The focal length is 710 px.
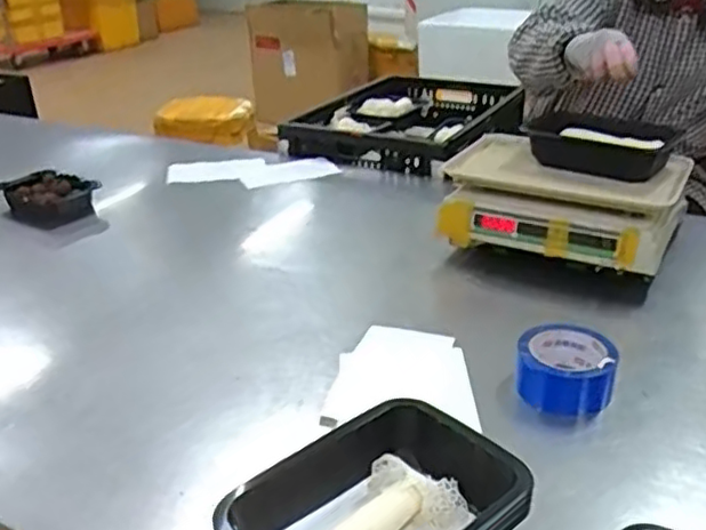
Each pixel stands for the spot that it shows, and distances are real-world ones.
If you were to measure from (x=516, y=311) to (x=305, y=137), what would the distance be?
743mm

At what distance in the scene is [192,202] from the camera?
134.5cm

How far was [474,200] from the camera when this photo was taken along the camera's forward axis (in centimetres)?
107.2

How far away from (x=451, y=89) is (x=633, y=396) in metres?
1.308

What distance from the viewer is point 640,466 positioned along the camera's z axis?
0.692 m

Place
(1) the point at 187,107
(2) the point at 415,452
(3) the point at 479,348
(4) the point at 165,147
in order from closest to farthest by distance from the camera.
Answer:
(2) the point at 415,452, (3) the point at 479,348, (4) the point at 165,147, (1) the point at 187,107

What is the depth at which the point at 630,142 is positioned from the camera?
1.095 meters

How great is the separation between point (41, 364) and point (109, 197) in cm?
68.3

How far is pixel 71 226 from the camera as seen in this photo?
122.3cm

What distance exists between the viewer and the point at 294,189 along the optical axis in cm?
140.9

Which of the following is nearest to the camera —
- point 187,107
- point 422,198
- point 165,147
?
point 422,198

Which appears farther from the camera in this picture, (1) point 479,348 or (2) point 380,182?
(2) point 380,182

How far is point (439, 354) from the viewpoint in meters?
0.844

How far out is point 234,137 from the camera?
8.088ft

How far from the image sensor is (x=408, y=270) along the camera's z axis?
111.1cm

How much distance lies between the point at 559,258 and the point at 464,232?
0.476 ft

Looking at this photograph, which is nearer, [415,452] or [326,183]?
[415,452]

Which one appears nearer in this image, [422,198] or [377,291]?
[377,291]

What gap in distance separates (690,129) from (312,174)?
2.634ft

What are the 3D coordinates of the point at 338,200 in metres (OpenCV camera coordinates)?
(-0.027, -0.123, 1.363)

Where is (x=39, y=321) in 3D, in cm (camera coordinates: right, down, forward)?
(-51.2, 9.2, 116.7)

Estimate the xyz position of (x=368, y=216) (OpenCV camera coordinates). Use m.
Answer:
(0.028, -0.087, 1.281)

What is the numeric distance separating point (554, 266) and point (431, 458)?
0.470m
